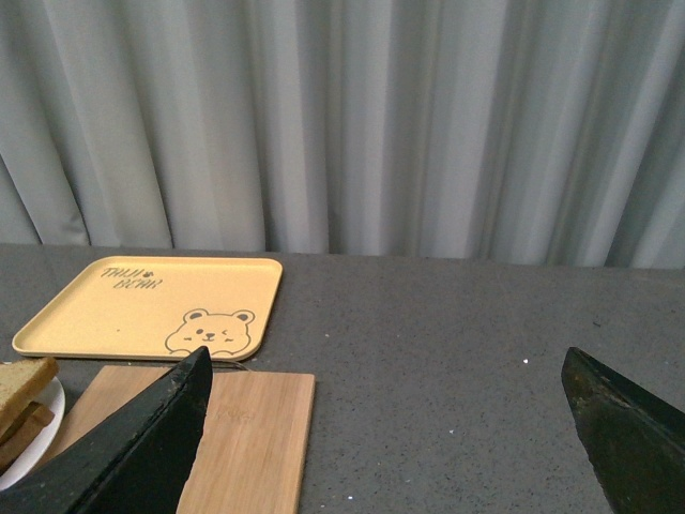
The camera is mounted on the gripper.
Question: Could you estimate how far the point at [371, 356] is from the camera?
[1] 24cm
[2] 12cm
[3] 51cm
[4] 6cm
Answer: [3]

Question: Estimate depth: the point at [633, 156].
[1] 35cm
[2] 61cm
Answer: [2]

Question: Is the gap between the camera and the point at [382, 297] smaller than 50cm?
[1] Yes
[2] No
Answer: [2]

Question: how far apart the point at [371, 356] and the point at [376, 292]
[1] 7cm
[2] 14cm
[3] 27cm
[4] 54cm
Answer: [2]

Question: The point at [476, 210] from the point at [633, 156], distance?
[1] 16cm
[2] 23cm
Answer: [2]

